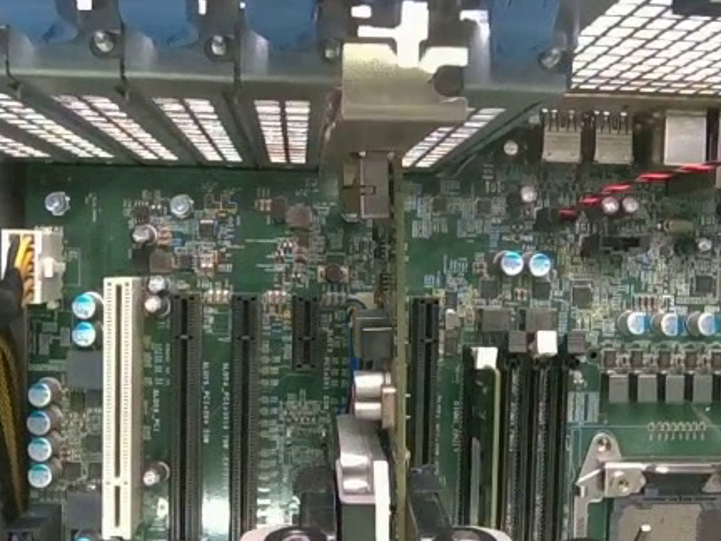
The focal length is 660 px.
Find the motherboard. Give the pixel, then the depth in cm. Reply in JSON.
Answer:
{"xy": [227, 261], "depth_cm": 22.6}

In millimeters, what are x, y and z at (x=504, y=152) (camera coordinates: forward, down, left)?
(233, -41, -51)

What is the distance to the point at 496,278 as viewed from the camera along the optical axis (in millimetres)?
235

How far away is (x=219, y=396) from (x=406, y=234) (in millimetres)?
86

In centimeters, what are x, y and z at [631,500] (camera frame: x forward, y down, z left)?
(23.6, 8.3, -9.8)

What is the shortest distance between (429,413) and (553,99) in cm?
12.8

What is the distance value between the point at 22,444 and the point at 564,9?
0.205 meters

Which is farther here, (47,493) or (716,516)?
(716,516)

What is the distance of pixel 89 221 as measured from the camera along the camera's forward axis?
0.222 metres

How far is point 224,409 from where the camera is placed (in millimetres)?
226

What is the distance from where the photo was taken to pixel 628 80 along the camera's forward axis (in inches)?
7.48

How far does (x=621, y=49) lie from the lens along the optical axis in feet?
0.529

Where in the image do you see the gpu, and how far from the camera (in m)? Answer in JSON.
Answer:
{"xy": [363, 496], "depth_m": 0.131}

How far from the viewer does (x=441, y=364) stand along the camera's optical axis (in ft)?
0.764

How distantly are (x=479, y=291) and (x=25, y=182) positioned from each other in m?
0.161

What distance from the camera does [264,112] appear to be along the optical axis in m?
0.143

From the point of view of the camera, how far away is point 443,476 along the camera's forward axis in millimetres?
232
